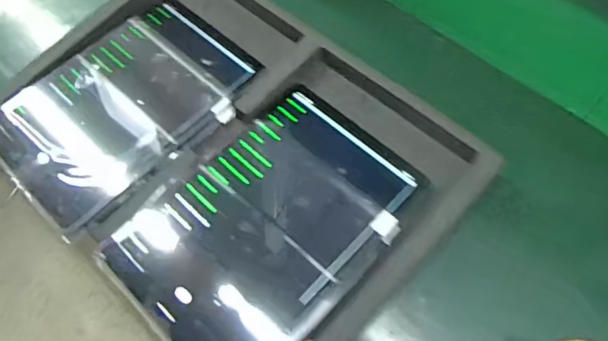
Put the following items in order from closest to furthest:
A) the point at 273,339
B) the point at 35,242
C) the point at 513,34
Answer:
the point at 273,339
the point at 513,34
the point at 35,242

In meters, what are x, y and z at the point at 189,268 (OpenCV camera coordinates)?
(-0.096, 0.082, 0.419)

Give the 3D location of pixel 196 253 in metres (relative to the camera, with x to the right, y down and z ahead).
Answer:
(-0.091, 0.071, 0.425)

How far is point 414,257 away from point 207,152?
21.0 cm

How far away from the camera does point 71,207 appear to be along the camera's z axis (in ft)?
1.474

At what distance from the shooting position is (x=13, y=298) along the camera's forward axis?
1.257 meters

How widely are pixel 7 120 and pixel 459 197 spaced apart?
0.434 m

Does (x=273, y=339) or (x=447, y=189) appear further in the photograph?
(x=447, y=189)

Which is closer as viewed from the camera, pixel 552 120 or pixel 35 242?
pixel 552 120

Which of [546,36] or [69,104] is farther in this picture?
[546,36]

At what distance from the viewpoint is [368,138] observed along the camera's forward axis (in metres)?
0.481

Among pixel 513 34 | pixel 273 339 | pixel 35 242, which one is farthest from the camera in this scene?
pixel 35 242

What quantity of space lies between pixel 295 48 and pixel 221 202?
0.174 meters

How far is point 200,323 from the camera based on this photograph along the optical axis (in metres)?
0.395

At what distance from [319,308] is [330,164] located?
0.131m

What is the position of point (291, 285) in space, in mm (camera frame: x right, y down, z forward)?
(-11, 95, 418)

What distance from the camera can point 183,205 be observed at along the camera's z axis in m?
0.448

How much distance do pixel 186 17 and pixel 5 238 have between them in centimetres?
109.7

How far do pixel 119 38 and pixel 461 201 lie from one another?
38.6 centimetres

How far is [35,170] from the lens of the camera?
46.2cm

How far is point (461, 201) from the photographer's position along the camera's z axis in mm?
443

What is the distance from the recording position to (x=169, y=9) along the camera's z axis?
0.549 m

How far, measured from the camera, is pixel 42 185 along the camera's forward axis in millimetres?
453
